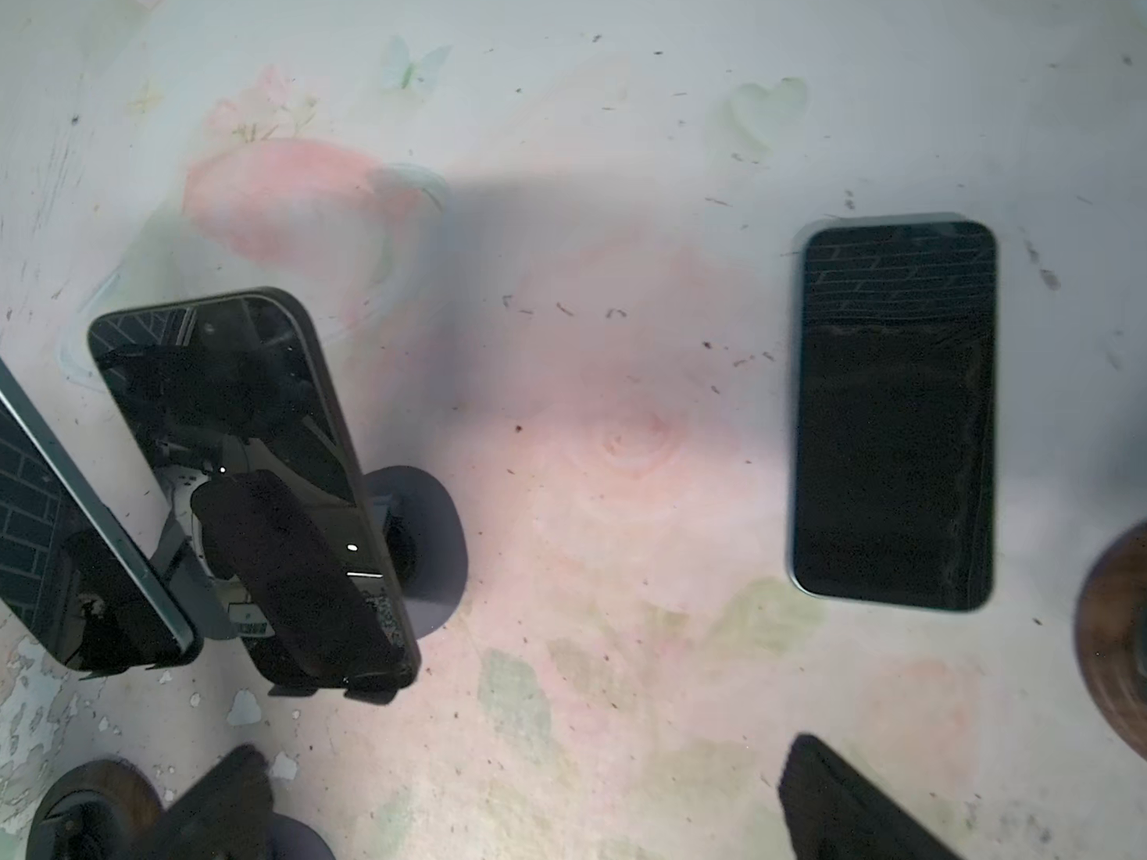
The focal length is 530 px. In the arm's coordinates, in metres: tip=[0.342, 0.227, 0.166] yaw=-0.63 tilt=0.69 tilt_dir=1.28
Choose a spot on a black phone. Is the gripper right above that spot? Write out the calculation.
Black phone: pixel (216, 371)
Spot straight below the gripper: (603, 646)
Error right in the picture ≈ -0.097 m
Error up in the picture ≈ 0.087 m
Picture right, in the arm's axes = (cos(yaw), sin(yaw)) = (cos(-0.63), sin(-0.63)) = (0.808, -0.589)
Picture up, in the arm's axes = (-sin(yaw), cos(yaw)) = (0.589, 0.808)
Move = error right × picture right + error up × picture up = -0.097 × (0.808, -0.589) + 0.087 × (0.589, 0.808) = (-0.027, 0.127) m
Goal = tip + move = (0.342, 0.227) + (-0.027, 0.127) = (0.315, 0.354) m
Distance to move = √((-0.027)² + 0.127²) = 0.130 m
Lined up (within 0.02 m)? 0.130 ≥ 0.02, so no
